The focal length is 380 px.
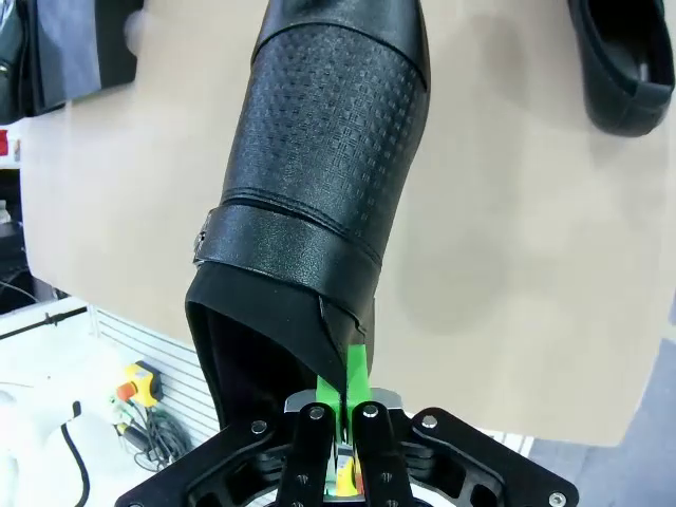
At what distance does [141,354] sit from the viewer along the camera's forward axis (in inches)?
31.69

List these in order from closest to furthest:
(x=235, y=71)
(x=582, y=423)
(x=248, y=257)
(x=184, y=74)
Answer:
(x=248, y=257), (x=582, y=423), (x=235, y=71), (x=184, y=74)

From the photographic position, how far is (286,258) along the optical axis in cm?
11.8

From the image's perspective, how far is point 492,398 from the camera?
34.1cm

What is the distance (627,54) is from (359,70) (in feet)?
0.627

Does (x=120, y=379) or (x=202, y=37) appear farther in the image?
(x=120, y=379)

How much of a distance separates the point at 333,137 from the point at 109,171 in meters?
0.532

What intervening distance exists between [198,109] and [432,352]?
38.2 cm

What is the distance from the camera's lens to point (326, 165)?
0.133m

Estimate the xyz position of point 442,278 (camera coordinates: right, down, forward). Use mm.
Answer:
(95, 15, 340)

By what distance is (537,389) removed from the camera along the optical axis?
320mm

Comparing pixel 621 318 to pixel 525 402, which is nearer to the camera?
pixel 621 318

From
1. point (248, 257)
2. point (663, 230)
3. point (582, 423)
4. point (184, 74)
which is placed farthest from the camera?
point (184, 74)

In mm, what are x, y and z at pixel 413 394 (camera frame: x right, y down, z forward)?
(78, 137, 376)

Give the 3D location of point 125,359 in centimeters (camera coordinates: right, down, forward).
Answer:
(-53.5, 24.5, 84.0)

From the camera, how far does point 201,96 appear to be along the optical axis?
0.411 m

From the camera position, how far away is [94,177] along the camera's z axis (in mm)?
538

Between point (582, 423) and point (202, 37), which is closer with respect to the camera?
point (582, 423)

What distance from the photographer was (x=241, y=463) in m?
0.097

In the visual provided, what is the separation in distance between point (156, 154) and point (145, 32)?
0.636 ft

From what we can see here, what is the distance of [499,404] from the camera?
0.339 metres

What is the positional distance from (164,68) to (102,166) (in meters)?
0.202

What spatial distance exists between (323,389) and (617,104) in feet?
0.824
